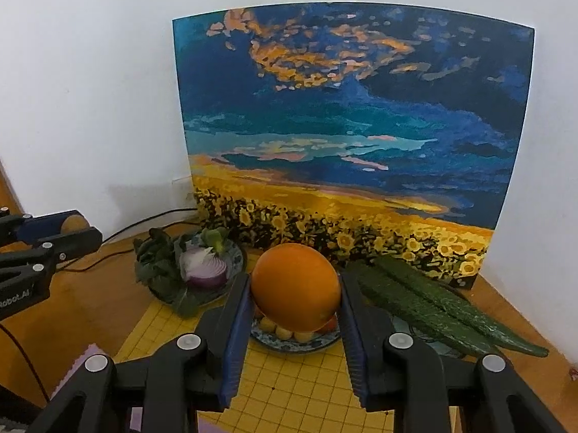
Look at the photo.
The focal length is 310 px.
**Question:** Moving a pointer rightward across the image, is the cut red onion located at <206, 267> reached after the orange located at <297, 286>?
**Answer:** No

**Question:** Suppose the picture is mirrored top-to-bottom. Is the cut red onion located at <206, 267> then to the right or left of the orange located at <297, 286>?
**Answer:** Left

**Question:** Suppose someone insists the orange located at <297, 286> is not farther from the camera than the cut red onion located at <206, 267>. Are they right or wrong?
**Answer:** Right

